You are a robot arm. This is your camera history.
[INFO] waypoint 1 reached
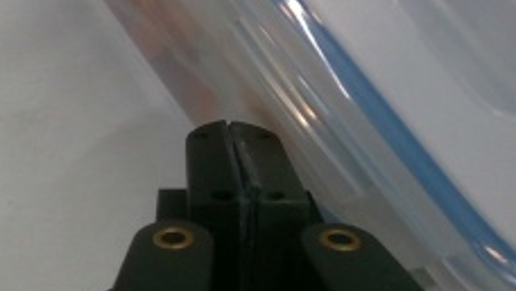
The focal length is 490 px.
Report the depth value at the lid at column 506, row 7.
approx. 21.8 cm
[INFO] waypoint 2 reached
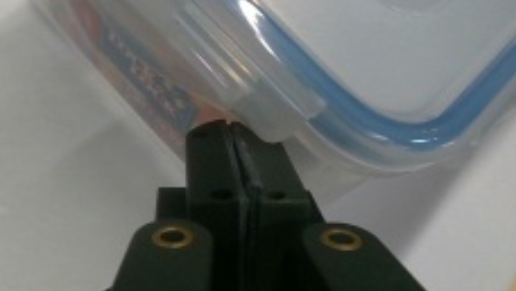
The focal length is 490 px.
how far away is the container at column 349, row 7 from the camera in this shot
approx. 20.2 cm
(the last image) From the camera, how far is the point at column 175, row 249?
approx. 7.3 cm
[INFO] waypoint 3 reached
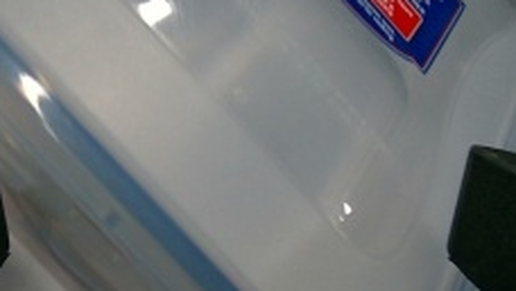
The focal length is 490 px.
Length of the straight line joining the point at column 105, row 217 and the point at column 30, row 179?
approx. 1.5 cm
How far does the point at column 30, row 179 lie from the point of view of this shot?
approx. 7.4 cm
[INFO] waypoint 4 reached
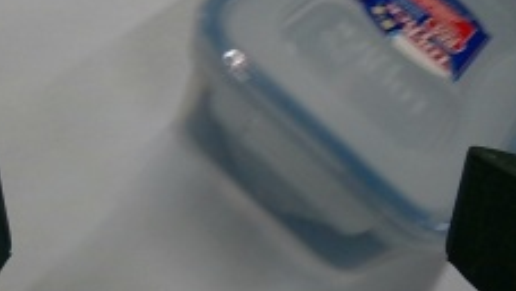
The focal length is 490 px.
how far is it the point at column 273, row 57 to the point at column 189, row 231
approx. 5.8 cm
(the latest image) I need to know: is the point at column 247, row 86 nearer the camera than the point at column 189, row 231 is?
yes
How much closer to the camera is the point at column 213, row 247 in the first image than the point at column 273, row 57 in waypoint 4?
5.6 cm
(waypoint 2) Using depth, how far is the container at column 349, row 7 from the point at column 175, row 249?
approx. 15.4 cm
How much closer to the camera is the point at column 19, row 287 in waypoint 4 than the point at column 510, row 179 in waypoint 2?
6.7 cm
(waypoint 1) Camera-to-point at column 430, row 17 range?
approx. 20.1 cm
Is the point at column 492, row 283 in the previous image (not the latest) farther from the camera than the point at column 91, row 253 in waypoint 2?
no
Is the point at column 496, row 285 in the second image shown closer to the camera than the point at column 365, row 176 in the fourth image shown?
no
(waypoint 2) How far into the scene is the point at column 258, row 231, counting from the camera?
approx. 8.2 cm
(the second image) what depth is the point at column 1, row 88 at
approx. 13.4 cm
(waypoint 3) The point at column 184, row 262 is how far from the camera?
approx. 7.3 cm
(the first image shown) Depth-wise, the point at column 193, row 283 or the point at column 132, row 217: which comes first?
the point at column 193, row 283
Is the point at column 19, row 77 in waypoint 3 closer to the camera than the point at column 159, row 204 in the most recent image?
yes
